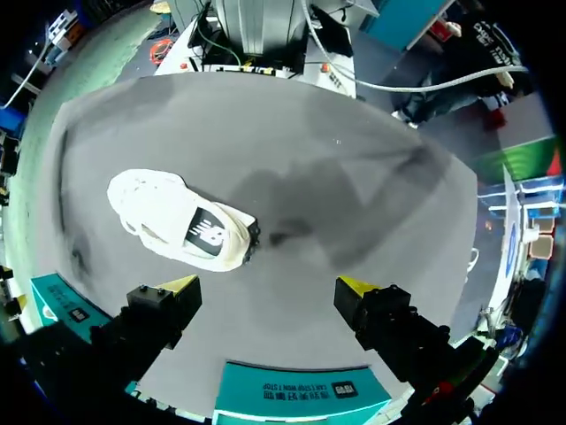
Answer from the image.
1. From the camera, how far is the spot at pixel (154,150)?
About 295 millimetres.
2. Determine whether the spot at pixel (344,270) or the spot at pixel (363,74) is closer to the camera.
The spot at pixel (344,270).
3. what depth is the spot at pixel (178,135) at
About 299 millimetres.
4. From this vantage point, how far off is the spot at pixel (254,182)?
About 310 millimetres.
